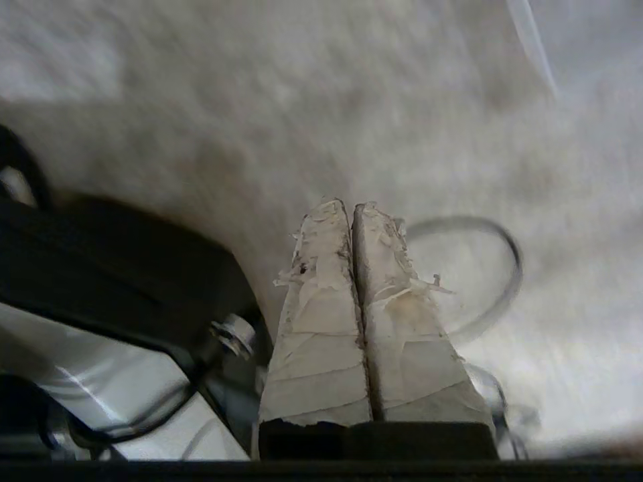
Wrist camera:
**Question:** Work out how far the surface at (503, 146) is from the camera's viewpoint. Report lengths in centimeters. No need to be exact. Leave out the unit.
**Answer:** 46

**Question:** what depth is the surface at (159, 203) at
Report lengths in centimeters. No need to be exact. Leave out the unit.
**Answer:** 49

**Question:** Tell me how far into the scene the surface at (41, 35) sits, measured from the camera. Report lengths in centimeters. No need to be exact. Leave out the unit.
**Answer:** 38

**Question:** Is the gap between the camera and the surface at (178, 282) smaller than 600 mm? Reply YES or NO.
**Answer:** YES.

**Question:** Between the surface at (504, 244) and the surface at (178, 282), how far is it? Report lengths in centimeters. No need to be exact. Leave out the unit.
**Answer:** 40

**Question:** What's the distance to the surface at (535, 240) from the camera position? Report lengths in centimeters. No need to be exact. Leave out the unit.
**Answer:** 55

